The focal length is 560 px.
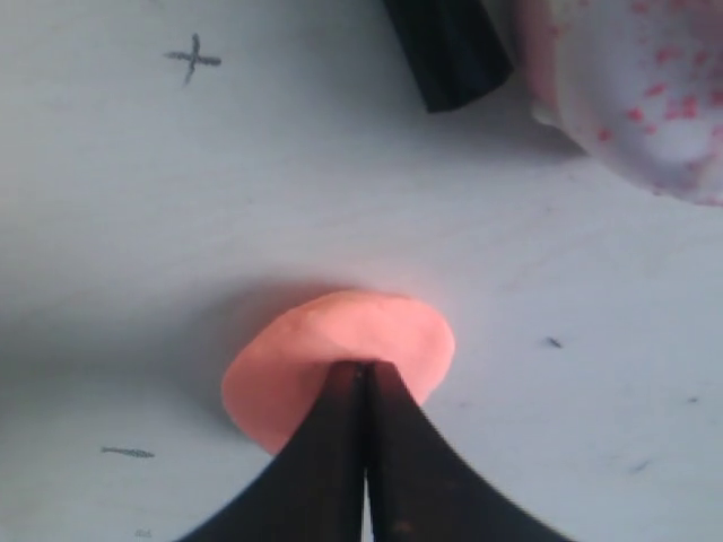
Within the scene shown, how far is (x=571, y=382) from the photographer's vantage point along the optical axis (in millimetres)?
145

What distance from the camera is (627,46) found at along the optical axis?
73 millimetres

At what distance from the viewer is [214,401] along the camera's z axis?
14.6cm

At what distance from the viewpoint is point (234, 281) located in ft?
0.430

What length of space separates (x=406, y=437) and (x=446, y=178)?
5.8 centimetres

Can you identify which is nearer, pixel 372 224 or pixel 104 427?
pixel 372 224

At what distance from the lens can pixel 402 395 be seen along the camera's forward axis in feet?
0.321

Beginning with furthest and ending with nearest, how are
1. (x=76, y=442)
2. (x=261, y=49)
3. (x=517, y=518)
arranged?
(x=76, y=442) > (x=261, y=49) > (x=517, y=518)

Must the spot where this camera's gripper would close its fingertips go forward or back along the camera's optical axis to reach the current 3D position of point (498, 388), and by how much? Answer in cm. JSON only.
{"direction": "forward", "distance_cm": 2.6}

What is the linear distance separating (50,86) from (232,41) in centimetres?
3.7

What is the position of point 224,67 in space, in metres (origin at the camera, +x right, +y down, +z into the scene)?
(-0.027, -0.036, 0.110)

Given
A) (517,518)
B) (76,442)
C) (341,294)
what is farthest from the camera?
(76,442)

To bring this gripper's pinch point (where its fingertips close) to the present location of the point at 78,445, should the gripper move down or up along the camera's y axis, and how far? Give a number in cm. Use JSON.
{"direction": "down", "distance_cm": 1.9}

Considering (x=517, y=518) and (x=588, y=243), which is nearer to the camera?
(x=517, y=518)

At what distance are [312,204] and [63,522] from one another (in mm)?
125

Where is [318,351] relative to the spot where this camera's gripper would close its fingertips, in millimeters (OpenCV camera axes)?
(-11, -12, 0)

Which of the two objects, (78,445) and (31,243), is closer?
(31,243)

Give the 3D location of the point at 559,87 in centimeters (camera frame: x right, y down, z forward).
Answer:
(3.1, -2.5, 8.6)

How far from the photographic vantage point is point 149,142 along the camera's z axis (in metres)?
0.116

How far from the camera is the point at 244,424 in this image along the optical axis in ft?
0.446

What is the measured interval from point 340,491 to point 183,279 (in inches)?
2.94

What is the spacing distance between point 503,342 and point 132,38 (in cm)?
10.7

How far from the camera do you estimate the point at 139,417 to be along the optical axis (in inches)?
5.83

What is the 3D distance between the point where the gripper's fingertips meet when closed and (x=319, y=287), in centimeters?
3.0

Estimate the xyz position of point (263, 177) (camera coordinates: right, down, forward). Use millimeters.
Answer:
(-21, -15, 120)

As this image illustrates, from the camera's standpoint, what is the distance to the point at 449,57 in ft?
0.326

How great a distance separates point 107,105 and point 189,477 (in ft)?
0.339
